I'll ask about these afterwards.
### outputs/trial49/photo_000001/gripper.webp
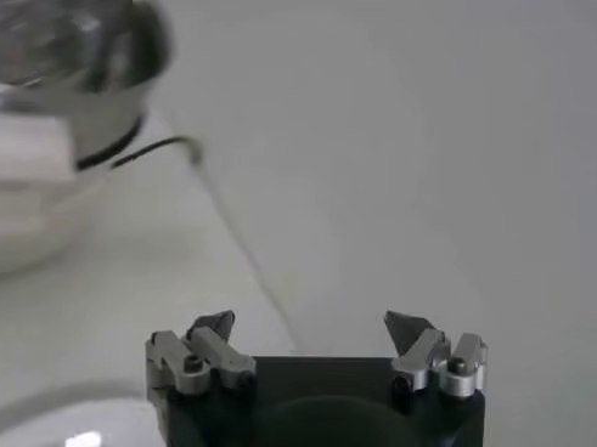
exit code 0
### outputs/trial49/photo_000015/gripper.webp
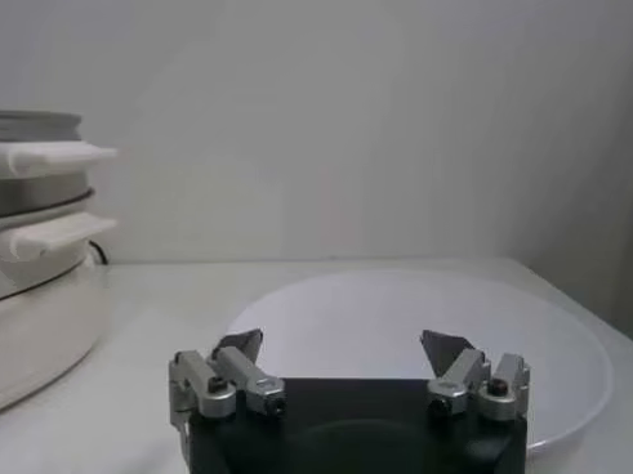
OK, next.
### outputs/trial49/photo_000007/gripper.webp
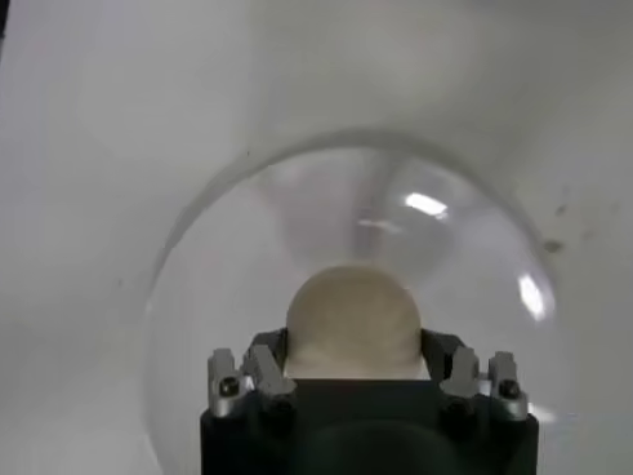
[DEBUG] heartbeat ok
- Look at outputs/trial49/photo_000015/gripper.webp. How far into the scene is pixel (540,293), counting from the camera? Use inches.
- 20.9 in.
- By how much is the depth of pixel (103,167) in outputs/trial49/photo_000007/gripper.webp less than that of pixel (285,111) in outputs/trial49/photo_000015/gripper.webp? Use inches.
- 11.3 in.
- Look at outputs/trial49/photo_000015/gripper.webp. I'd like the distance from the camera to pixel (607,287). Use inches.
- 26.8 in.
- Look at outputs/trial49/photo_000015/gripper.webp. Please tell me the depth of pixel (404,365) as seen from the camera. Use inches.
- 14.6 in.
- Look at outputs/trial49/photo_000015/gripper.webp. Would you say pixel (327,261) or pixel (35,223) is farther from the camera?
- Pixel (327,261).
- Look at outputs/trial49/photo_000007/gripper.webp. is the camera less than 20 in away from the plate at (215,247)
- Yes.
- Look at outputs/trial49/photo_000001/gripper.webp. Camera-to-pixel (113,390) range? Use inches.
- 12.9 in.
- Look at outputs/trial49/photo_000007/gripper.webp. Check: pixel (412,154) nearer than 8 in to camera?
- No.
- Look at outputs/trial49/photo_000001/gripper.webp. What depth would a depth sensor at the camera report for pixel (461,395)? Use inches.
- 5.8 in.
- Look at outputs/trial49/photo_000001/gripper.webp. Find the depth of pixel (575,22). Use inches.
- 12.1 in.
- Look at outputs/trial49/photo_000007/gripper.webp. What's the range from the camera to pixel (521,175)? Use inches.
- 13.7 in.
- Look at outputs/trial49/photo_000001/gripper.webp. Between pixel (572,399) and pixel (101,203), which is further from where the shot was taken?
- Pixel (101,203).
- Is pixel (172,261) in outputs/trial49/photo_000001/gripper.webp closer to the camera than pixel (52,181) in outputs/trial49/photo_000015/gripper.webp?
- No.
